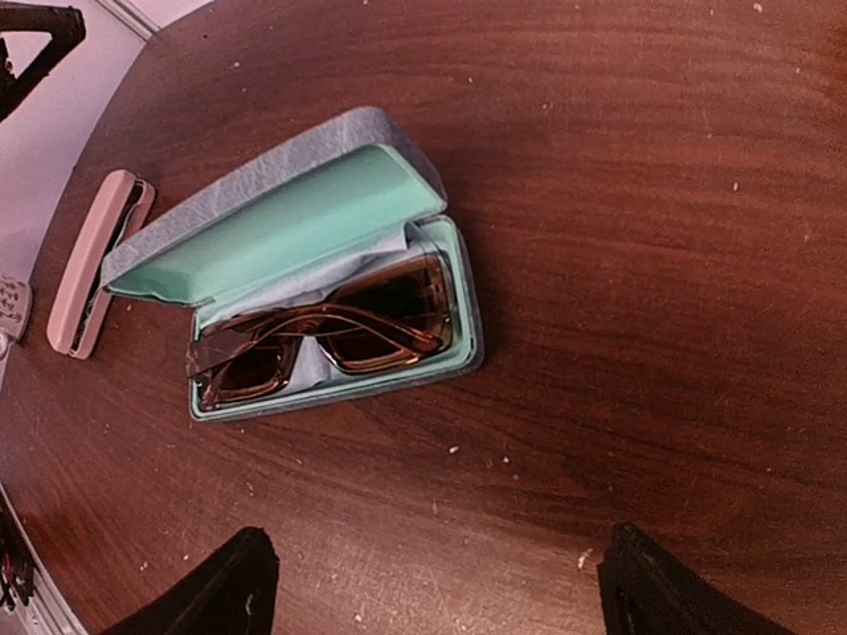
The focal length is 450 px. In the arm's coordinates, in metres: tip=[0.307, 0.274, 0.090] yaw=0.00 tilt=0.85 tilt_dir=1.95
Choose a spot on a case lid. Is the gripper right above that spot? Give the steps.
Case lid: at (351, 179)
Where the gripper would land: (514, 522)
Gap right in the image ≈ -0.031 m
Gap up in the image ≈ 0.114 m
Image right, in the arm's axes = (cos(yaw), sin(yaw)) = (cos(0.00), sin(0.00)) = (1.000, 0.000)
Image up, in the arm's axes = (-sin(yaw), cos(yaw)) = (0.000, 1.000)
Move = gap right · image right + gap up · image up = -0.031 · (1.000, 0.000) + 0.114 · (0.000, 1.000) = (-0.031, 0.114) m
New position = tip + move = (0.307, 0.274) + (-0.031, 0.114) = (0.276, 0.388) m
Distance to move = √((-0.031)² + 0.114²) = 0.118 m
Lined up (within 0.02 m)? 0.118 ≥ 0.02, so no
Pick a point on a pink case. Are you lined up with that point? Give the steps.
Pink case: at (122, 204)
Where the gripper would land: (514, 522)
Gap right in the image ≈ -0.288 m
Gap up in the image ≈ 0.214 m
Image right, in the arm's axes = (cos(yaw), sin(yaw)) = (cos(0.00), sin(0.00)) = (1.000, 0.000)
Image up, in the arm's axes = (-sin(yaw), cos(yaw)) = (0.000, 1.000)
Move = gap right · image right + gap up · image up = -0.288 · (1.000, 0.000) + 0.214 · (0.000, 1.000) = (-0.288, 0.214) m
New position = tip + move = (0.307, 0.274) + (-0.288, 0.214) = (0.019, 0.488) m
Distance to move = √((-0.288)² + 0.214²) = 0.359 m
Lined up (within 0.02 m)? 0.359 ≥ 0.02, so no
